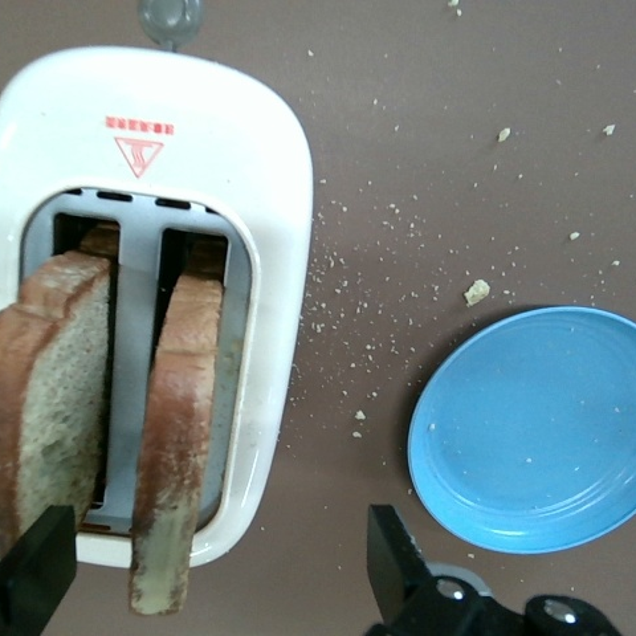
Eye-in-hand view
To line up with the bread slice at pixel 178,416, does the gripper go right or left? Left.
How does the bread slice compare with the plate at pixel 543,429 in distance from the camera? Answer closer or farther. Closer.
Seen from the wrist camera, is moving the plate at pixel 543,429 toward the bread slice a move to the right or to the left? Left.
